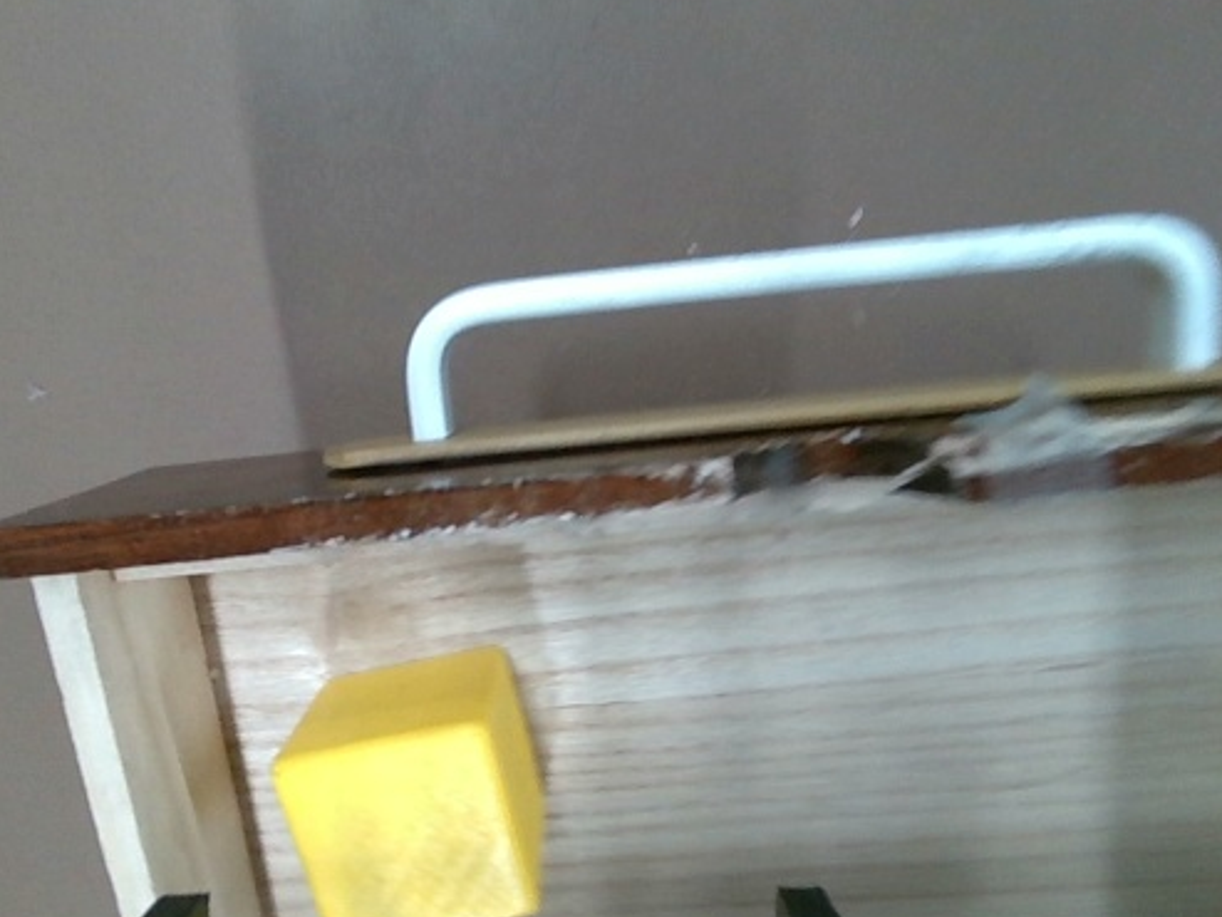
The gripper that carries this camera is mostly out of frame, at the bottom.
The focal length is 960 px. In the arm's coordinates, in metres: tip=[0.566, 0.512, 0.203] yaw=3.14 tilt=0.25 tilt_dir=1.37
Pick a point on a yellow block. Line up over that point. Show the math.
Yellow block: pixel (407, 779)
Where the gripper would land: (514, 776)
Error right in the image: about -0.021 m
Error up in the image: about 0.003 m
Image right, in the arm's axes = (cos(yaw), sin(yaw)) = (cos(3.14), sin(3.14)) = (-1.000, 0.002)
Image up, in the arm's axes = (-sin(yaw), cos(yaw)) = (-0.002, -1.000)
Move = error right * image right + error up * image up = -0.021 * (-1.000, 0.002) + 0.003 * (-0.002, -1.000) = (0.021, -0.003) m
Target = tip + move = (0.566, 0.512) + (0.021, -0.003) = (0.587, 0.509) m
Length of the move = sqrt(0.021^2 + (-0.003)^2) = 0.021 m
Already lined up (within 0.02 m)? 0.021 >= 0.02, so no
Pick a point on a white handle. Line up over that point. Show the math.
White handle: pixel (1166, 244)
Where the gripper would land: (514, 776)
Error right in the image: about 0.143 m
Error up in the image: about 0.103 m
Image right, in the arm's axes = (cos(yaw), sin(yaw)) = (cos(3.14), sin(3.14)) = (-1.000, 0.002)
Image up, in the arm's axes = (-sin(yaw), cos(yaw)) = (-0.002, -1.000)
Move = error right * image right + error up * image up = 0.143 * (-1.000, 0.002) + 0.103 * (-0.002, -1.000) = (-0.143, -0.103) m
Target = tip + move = (0.566, 0.512) + (-0.143, -0.103) = (0.423, 0.409) m
Length of the move = sqrt((-0.143)^2 + (-0.103)^2) = 0.176 m
Already lined up (within 0.02 m)? 0.176 >= 0.02, so no
